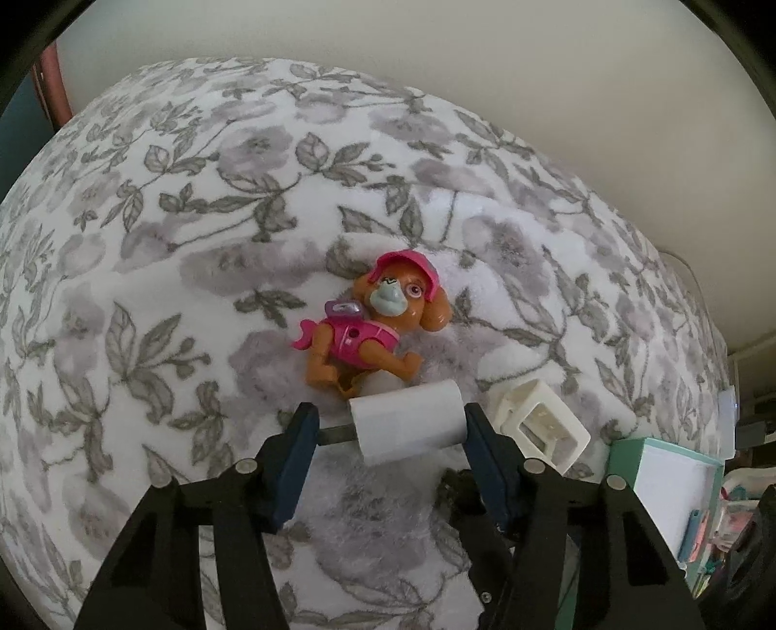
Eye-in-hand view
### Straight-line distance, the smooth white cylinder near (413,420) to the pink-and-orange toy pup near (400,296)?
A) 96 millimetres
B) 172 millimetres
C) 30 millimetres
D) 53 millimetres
D) 53 millimetres

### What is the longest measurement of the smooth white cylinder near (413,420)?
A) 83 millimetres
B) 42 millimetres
B) 42 millimetres

